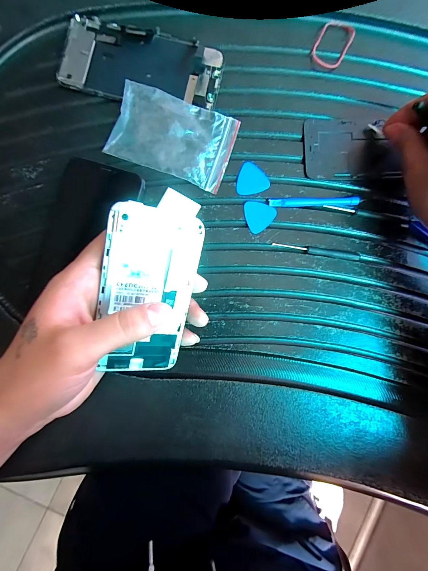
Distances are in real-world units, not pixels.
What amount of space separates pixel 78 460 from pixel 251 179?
299 mm

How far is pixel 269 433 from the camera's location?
23.4 cm

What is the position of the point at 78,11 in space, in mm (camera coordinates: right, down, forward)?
(-128, -258, 257)

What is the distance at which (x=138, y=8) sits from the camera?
263mm

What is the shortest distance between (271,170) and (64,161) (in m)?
0.191

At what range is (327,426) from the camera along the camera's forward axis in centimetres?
23.8

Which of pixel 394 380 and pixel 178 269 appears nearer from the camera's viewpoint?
pixel 178 269

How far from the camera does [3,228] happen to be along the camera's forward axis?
9.74 inches

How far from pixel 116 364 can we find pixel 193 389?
0.077m

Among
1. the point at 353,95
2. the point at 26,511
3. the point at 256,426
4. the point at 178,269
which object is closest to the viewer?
the point at 178,269

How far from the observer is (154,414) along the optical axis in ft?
0.766

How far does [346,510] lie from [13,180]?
4.171 feet

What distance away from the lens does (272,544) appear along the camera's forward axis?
297mm

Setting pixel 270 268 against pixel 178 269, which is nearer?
pixel 178 269

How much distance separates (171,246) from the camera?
0.178m

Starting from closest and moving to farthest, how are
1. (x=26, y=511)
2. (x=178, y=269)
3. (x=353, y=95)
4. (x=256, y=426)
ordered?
1. (x=178, y=269)
2. (x=256, y=426)
3. (x=353, y=95)
4. (x=26, y=511)

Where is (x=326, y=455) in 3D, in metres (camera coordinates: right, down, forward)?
(0.100, 0.150, 0.233)

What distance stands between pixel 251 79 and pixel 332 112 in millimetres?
85

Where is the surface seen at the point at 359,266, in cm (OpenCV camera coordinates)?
(13.6, -1.8, 25.0)

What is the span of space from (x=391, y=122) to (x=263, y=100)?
0.116 metres

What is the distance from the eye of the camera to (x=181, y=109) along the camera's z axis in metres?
0.247

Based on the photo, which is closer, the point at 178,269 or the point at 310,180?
the point at 178,269

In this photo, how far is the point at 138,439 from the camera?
0.231m
